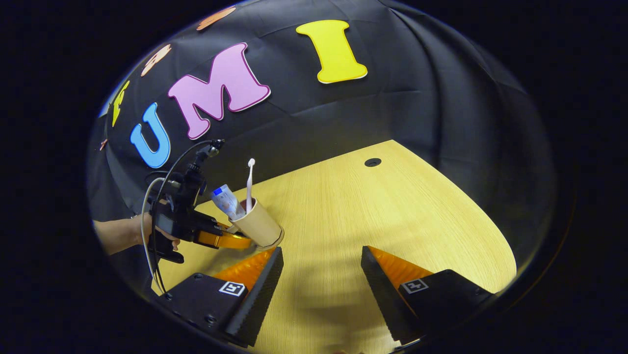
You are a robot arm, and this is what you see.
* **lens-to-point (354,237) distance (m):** 0.27
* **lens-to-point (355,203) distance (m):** 0.35
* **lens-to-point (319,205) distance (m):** 0.40
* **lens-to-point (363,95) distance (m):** 0.44
